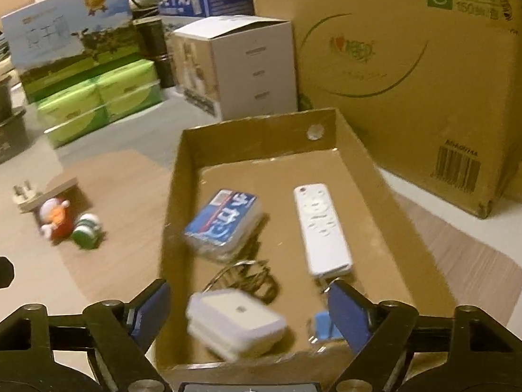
Prompt: If the image were flipped only top to bottom, which side of the white remote would the blue pack be on, right or left? Format: JSON
Response: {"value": "left"}

Prompt: If this photo were flipped top-to-bottom, which side of the blue pack would the white remote be on: left or right? Format: JSON
Response: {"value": "right"}

